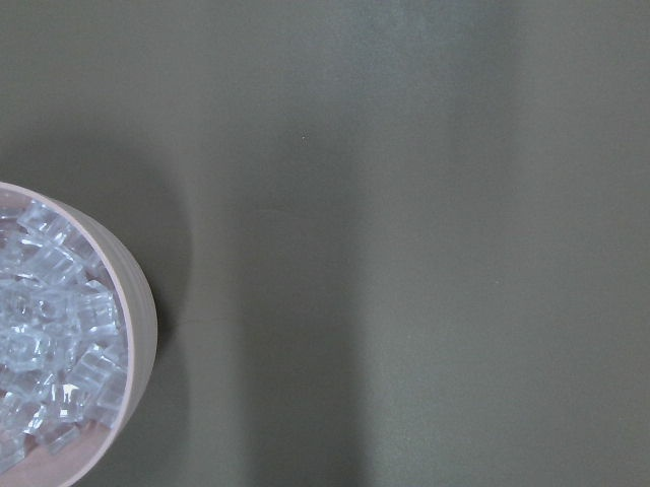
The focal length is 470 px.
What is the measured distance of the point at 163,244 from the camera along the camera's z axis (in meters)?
0.368

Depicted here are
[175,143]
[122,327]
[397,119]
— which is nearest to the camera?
[122,327]

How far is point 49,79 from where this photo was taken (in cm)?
37.5

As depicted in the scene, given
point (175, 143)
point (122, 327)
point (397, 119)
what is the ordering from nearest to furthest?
1. point (122, 327)
2. point (397, 119)
3. point (175, 143)

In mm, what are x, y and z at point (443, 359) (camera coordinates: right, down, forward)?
(85, 86, 342)

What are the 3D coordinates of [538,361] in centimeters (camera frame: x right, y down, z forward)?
(15.1, 8.5, 33.4)

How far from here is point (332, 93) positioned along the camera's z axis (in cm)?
34.5

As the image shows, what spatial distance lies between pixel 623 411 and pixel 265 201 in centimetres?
29.6

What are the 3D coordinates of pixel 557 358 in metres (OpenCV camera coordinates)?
(0.163, 0.083, 0.332)

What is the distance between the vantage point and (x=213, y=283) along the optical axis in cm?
36.4

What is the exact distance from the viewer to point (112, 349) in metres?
0.313

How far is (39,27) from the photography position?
374 mm

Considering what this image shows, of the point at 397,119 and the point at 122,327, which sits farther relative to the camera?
the point at 397,119

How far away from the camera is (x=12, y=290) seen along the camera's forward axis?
315 millimetres

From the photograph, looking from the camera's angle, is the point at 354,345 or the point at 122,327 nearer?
the point at 122,327

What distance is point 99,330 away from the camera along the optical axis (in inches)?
12.48

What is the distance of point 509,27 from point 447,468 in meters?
0.319

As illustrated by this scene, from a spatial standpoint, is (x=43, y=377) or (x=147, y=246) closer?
(x=43, y=377)

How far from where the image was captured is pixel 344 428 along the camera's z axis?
13.96 inches

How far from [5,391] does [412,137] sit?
1.100 ft

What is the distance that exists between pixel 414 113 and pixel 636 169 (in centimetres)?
15.5

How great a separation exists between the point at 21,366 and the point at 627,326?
1.363 ft

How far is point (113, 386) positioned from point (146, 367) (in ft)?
0.082
